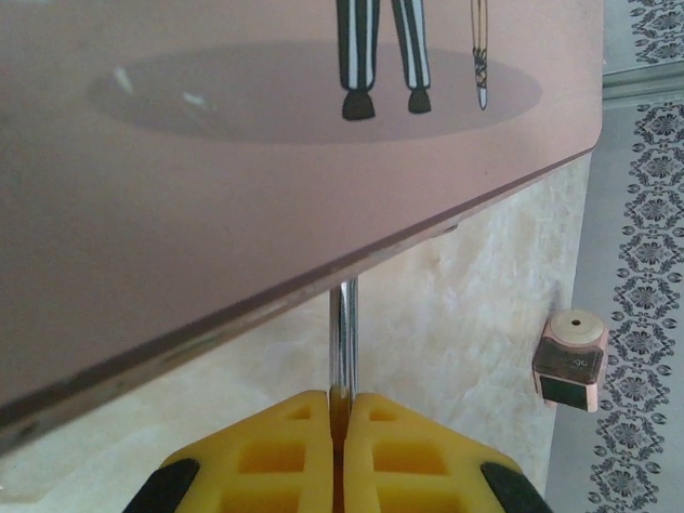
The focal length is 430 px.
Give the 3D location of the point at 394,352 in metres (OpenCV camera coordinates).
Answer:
(0.028, 0.051, 0.225)

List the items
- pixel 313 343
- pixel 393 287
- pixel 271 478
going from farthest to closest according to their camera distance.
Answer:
1. pixel 393 287
2. pixel 313 343
3. pixel 271 478

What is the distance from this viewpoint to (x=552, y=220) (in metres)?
0.443

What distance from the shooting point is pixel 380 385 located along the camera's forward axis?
0.217 meters

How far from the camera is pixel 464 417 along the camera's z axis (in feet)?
1.005

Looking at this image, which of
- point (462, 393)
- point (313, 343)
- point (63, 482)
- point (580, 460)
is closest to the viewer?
point (63, 482)

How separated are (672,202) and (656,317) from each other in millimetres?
154

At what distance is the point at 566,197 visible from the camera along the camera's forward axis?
47.9cm

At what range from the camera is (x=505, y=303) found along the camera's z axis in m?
0.354

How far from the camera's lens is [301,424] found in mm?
75

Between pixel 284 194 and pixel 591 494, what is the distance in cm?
67.8

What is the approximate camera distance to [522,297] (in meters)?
0.386

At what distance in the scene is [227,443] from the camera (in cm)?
6.9

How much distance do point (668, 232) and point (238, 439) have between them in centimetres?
66.8

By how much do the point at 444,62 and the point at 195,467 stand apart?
2.81 inches

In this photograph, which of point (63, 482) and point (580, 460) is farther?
point (580, 460)

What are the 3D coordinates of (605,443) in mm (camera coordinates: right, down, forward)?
(344, 244, 554)

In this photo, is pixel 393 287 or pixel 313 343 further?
pixel 393 287

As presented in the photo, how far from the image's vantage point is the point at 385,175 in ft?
0.200

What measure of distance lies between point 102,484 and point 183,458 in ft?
0.238

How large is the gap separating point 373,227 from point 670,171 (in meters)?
0.683

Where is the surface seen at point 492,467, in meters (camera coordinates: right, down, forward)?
(0.022, 0.031, 0.062)

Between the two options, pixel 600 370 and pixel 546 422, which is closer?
pixel 600 370
